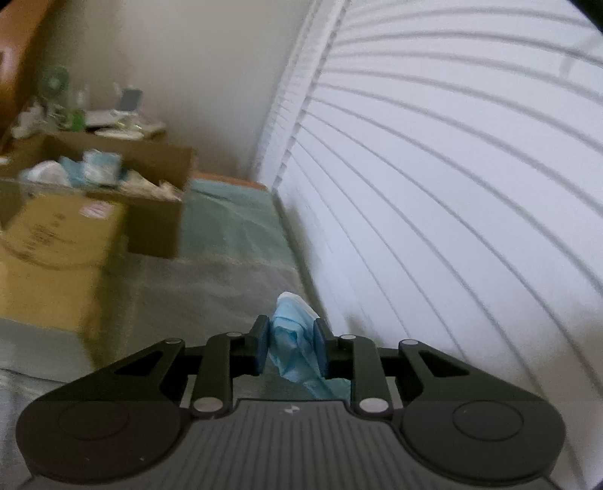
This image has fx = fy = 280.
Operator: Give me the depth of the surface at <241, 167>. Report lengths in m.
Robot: approximately 0.964 m
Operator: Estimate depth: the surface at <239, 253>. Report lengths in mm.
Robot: approximately 282 mm
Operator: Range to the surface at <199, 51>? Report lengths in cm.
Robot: approximately 67.8 cm
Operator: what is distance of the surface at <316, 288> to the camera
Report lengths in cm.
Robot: approximately 29.6 cm
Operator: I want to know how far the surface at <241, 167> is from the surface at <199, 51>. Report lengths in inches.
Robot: approximately 17.8 in
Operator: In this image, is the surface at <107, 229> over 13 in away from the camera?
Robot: no
